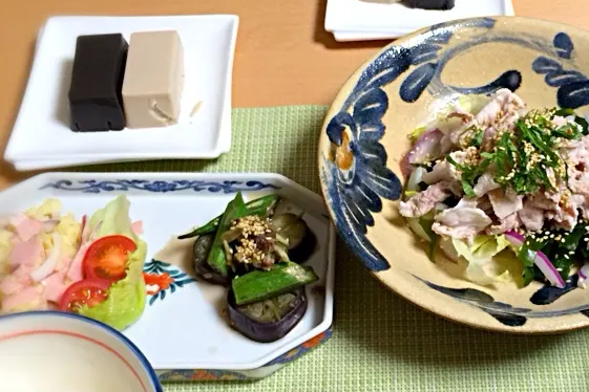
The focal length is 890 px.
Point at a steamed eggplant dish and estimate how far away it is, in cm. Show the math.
Pixel: (258, 264)
Edge pixels: (240, 192), (277, 339)
Size in pixels = sqrt((277 - 240)^2 + (339 - 192)^2) = 152 px
Real size: about 8.0 cm
Depth = focal length * real size / size in pixels = 890 * 8.0 / 152 = 46.8 cm
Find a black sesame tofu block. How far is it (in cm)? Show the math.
Pixel: (98, 83)
Edge pixels: (93, 131), (102, 34)
Size in pixels = sqrt((102 - 93)^2 + (131 - 34)^2) = 97 px
Real size: about 5.9 cm
Depth = focal length * real size / size in pixels = 890 * 5.9 / 97 = 54.1 cm
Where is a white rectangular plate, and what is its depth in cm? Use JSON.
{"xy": [183, 301], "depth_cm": 48.2}
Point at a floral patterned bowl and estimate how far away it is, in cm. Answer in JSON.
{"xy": [540, 84], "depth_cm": 52.8}
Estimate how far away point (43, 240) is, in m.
0.480
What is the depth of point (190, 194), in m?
0.519
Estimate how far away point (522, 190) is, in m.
0.457
